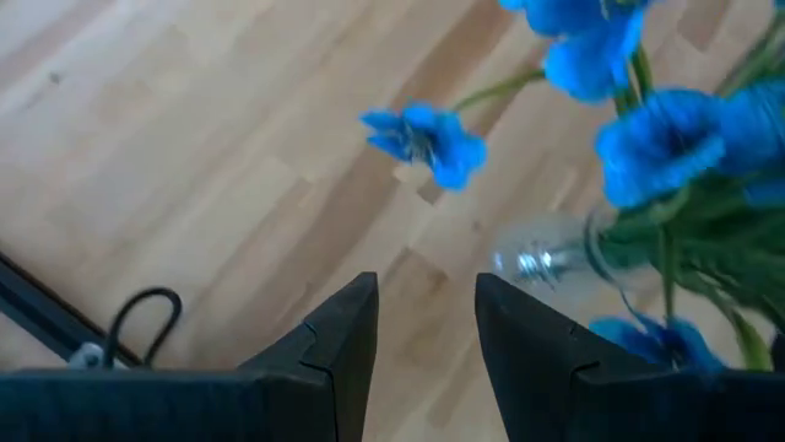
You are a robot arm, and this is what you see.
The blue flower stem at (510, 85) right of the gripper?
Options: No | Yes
Yes
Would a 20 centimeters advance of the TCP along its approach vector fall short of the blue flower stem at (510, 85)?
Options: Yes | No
Yes
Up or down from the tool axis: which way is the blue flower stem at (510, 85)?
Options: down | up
up
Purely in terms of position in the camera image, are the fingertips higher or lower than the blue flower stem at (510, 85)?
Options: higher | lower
lower
